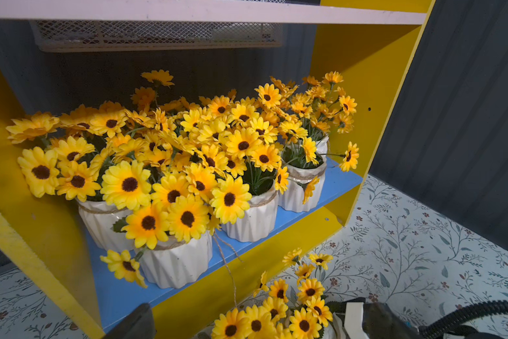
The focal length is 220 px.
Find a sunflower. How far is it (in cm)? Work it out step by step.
Location: (36, 162)
Edge pixels: (24, 175), (55, 168)
Span in the image = sqrt((55 - 24)^2 + (175 - 168)^2) = 32 px
Physical span ≈ 2.6 cm
Distance from the camera = focal length * physical span / span in the image = 220 * 2.6 / 32 = 17.9 cm
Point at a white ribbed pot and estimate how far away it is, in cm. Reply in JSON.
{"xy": [100, 215], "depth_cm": 25.9}
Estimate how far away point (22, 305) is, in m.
0.374
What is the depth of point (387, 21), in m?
0.263
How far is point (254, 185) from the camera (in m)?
0.300
